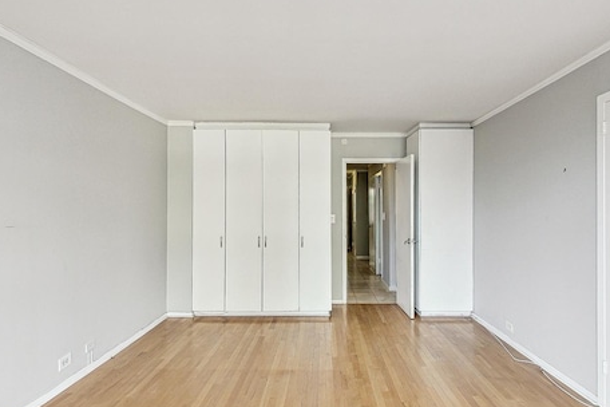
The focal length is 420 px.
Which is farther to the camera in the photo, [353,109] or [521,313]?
[353,109]

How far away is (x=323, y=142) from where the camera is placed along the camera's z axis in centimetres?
534

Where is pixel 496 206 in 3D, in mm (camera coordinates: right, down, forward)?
(2136, 43, 4523)

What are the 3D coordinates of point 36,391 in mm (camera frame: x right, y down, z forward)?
(-1854, 1308, 2882)

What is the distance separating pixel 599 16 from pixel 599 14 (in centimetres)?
4

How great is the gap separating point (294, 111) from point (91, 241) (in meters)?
2.47

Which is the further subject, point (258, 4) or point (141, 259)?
point (141, 259)

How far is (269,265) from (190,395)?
2.37 m

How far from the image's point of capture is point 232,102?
4428 mm

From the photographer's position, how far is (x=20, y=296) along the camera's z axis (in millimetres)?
2785

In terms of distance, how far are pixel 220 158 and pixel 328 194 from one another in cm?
144

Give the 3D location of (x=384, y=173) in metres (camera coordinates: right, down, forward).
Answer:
(1.61, -0.59, 8.34)

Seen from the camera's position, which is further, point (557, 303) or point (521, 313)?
point (521, 313)

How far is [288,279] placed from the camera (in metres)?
5.29

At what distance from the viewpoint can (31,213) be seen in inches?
115

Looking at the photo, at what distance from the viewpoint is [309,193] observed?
5.33 meters

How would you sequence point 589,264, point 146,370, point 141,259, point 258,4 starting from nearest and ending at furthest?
point 258,4, point 589,264, point 146,370, point 141,259

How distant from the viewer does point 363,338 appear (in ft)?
14.5

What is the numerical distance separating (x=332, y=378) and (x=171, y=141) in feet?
11.8

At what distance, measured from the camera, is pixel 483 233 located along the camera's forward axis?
16.0 ft

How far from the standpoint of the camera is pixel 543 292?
348 centimetres

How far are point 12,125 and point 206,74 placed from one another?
4.66 feet

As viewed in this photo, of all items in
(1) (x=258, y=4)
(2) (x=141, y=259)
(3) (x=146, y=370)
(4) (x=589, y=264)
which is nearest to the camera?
(1) (x=258, y=4)
